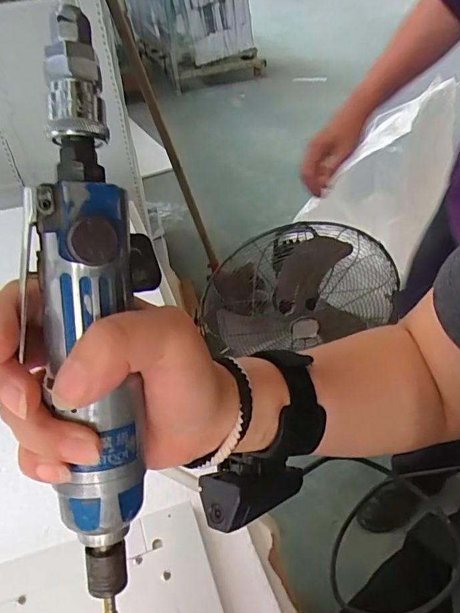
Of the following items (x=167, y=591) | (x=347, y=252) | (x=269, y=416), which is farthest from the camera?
(x=347, y=252)

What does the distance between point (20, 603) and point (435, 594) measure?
30.3cm

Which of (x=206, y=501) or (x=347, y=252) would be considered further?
(x=347, y=252)

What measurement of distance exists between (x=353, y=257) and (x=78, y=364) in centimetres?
117.2

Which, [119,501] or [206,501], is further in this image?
[206,501]

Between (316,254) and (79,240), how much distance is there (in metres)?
1.064

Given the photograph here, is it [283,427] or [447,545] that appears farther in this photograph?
[447,545]

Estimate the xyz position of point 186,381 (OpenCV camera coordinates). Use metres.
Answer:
(-0.018, 0.031, 0.187)

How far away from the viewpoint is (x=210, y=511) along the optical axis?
0.869ft

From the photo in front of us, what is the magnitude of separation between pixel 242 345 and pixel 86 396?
117.1 centimetres

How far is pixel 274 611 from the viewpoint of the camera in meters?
0.301

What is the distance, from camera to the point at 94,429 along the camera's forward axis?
0.176 metres

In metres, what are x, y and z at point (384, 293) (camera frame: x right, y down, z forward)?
(0.461, -0.039, 1.371)

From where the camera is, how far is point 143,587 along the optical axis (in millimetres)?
307

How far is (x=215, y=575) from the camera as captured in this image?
12.41 inches

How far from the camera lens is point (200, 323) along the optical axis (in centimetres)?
132.0

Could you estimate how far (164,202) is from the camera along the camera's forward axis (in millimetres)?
2879

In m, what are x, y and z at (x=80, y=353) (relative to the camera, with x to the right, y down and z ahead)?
(-0.055, 0.017, 0.165)

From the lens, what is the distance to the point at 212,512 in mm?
264

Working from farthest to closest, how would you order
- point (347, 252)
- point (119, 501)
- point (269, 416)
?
point (347, 252) → point (269, 416) → point (119, 501)

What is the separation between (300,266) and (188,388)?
1017 millimetres

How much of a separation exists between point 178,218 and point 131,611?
8.852 feet

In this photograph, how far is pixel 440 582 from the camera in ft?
1.166
